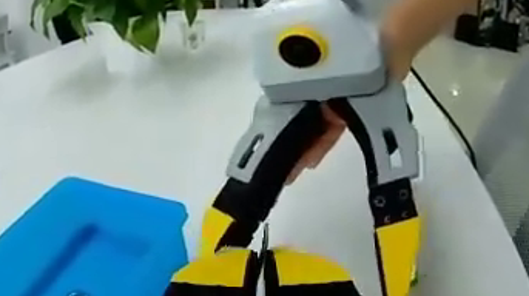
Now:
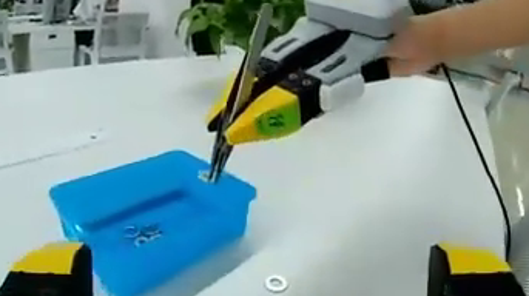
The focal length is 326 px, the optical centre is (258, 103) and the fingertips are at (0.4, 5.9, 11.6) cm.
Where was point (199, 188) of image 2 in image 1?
[109, 216]
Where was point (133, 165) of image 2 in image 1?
[25, 218]
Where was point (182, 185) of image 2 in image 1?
[88, 219]
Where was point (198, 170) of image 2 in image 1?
[102, 196]
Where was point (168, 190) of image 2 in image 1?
[74, 232]
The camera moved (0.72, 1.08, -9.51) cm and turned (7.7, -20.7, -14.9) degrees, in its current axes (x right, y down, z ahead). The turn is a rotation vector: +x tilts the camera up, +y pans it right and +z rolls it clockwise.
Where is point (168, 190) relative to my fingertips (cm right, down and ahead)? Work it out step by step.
Match in image 1: (74, 232)
Lens distortion: too large to triangulate
Estimated depth: about 35.9 cm
Right of the camera: about -10.4 cm
Down from the camera: about 10.1 cm
Offset = (right, down, depth) - fingertips = (-10.4, 10.1, 35.9) - (0.4, 5.9, 11.6) = (-10.8, 4.2, 24.3) cm
Between the fingers? no
